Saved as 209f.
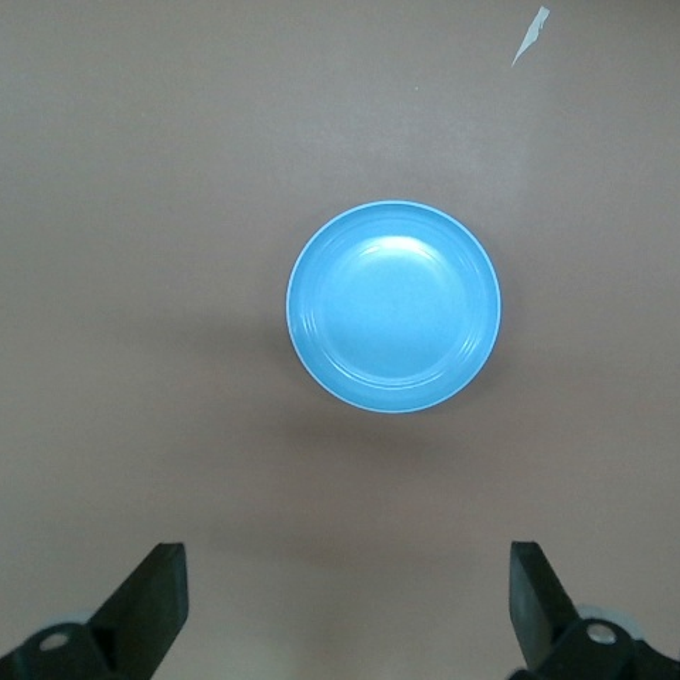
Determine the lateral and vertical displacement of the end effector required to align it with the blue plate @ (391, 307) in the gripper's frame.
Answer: 1.7 centimetres to the right, 6.8 centimetres up.
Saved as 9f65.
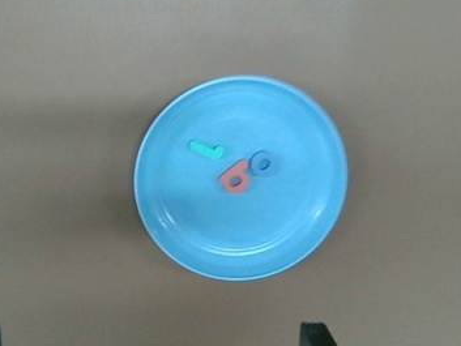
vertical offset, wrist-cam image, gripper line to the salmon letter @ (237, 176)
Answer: 0.1 centimetres up.
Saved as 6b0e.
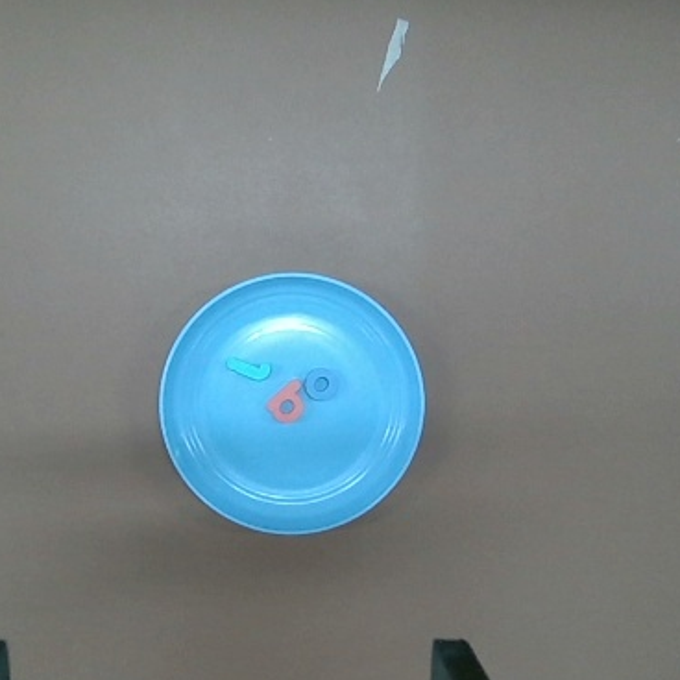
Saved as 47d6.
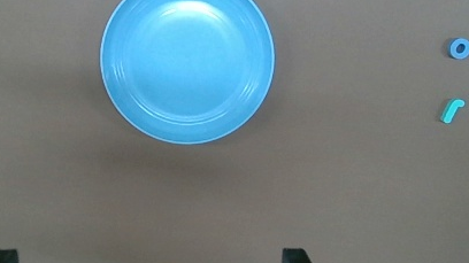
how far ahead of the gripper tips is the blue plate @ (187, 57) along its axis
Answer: About 36.6 centimetres.
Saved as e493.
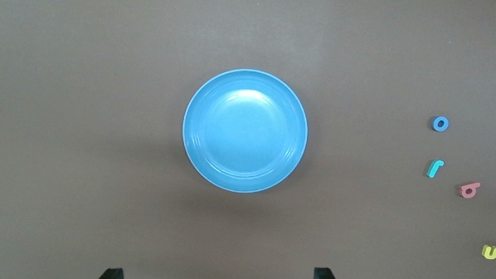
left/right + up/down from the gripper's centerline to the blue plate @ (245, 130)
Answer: 2.0 centimetres to the right, 6.7 centimetres up.
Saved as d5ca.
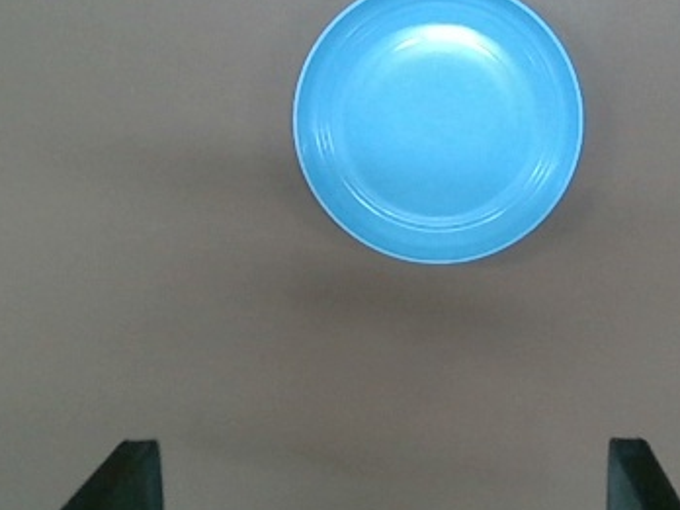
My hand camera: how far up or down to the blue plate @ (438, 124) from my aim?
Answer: 6.1 centimetres up.
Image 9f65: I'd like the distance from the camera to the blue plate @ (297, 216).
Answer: About 49.5 centimetres.
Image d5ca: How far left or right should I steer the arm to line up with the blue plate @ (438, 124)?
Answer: 1.3 centimetres to the right.
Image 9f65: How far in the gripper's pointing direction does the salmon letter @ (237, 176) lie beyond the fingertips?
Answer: About 32.6 centimetres.
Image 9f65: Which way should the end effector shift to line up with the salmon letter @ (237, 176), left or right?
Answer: Right.
